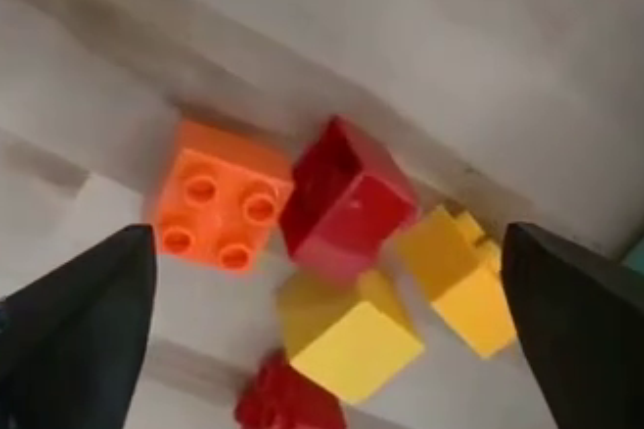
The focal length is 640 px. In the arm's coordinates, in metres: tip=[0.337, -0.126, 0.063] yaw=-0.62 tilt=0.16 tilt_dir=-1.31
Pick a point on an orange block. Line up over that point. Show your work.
Orange block: at (224, 192)
Spot straight below the gripper: (291, 95)
Offset right in the picture: about -0.019 m
Offset up in the picture: about -0.018 m
Picture right, in the arm's axes = (cos(yaw), sin(yaw)) = (cos(-0.62), sin(-0.62)) = (0.814, -0.581)
Picture up, in the arm's axes = (-sin(yaw), cos(yaw)) = (0.581, 0.814)
Move = offset right * picture right + offset up * picture up = -0.019 * (0.814, -0.581) + (-0.018) * (0.581, 0.814) = (-0.026, -0.004) m
Target = tip + move = (0.337, -0.126) + (-0.026, -0.004) = (0.311, -0.130) m
Length of the move = sqrt((-0.026)^2 + (-0.004)^2) = 0.026 m
Lined up before moving (within 0.02 m)? 0.026 >= 0.02, so no
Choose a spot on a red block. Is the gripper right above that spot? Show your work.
Red block: at (351, 204)
Spot straight below the gripper: (291, 95)
Offset right in the picture: about 0.012 m
Offset up in the picture: about -0.018 m
Picture right, in the arm's axes = (cos(yaw), sin(yaw)) = (cos(-0.62), sin(-0.62)) = (0.814, -0.581)
Picture up, in the arm's axes = (-sin(yaw), cos(yaw)) = (0.581, 0.814)
Move = offset right * picture right + offset up * picture up = 0.012 * (0.814, -0.581) + (-0.018) * (0.581, 0.814) = (-0.001, -0.022) m
Target = tip + move = (0.337, -0.126) + (-0.001, -0.022) = (0.336, -0.148) m
Length of the move = sqrt((-0.001)^2 + (-0.022)^2) = 0.022 m
Lined up (within 0.02 m)? 0.022 >= 0.02, so no
